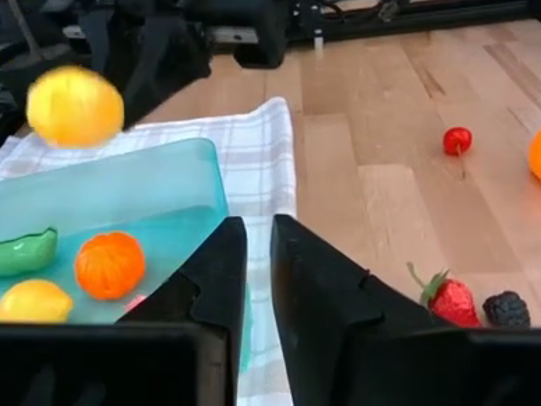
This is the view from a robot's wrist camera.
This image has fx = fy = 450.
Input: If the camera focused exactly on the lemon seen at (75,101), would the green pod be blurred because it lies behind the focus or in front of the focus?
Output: behind the focus
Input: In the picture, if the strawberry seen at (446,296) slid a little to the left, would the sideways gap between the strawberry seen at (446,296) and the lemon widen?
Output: no
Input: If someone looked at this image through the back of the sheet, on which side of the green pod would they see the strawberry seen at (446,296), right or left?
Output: left
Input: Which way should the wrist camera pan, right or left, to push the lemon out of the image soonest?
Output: right
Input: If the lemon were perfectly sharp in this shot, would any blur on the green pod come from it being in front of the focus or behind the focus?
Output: behind the focus
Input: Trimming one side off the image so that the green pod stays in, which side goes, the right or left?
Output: right
